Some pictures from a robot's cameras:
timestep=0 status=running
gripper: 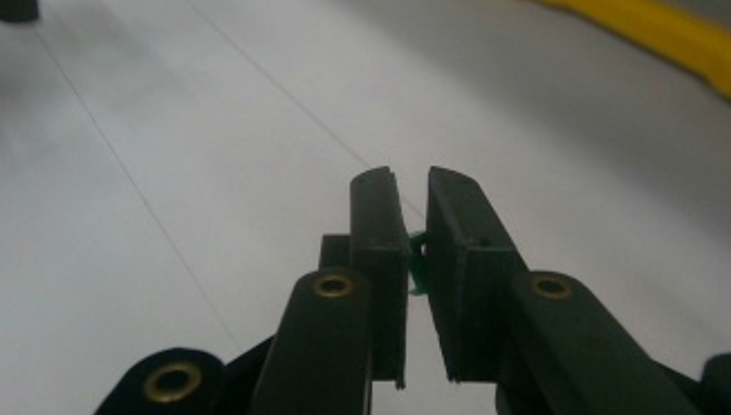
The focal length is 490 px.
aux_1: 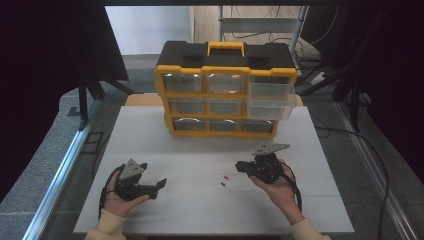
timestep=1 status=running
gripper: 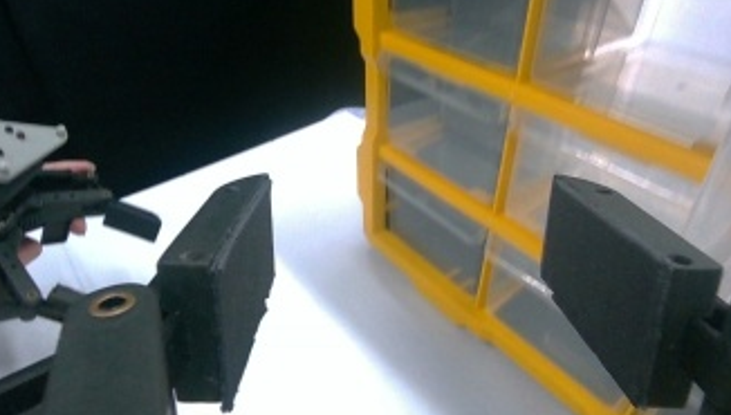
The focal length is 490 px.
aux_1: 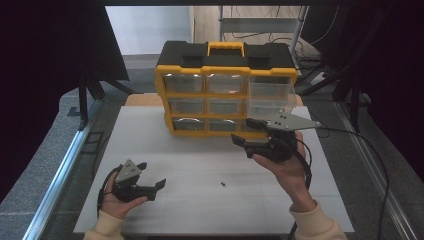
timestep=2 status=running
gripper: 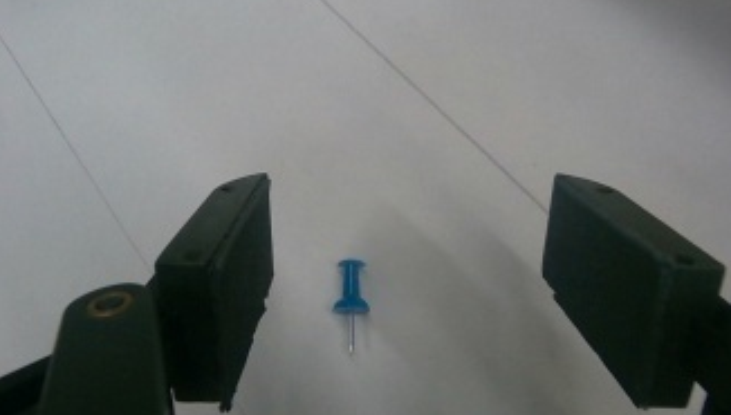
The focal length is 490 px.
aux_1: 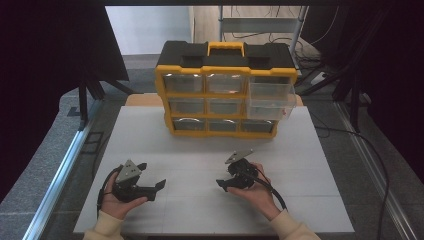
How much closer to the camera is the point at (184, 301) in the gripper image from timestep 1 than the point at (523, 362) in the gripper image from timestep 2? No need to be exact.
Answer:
5 centimetres
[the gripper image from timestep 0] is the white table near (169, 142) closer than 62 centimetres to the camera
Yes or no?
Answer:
yes
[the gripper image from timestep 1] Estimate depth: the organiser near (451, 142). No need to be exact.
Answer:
34 centimetres
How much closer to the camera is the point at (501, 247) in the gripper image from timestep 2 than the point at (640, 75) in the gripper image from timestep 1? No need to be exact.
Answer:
9 centimetres
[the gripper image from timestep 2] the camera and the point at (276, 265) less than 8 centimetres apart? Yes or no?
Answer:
no
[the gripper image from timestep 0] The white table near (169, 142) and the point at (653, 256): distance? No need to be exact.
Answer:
23 centimetres
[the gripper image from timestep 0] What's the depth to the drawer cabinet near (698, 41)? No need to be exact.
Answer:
21 centimetres
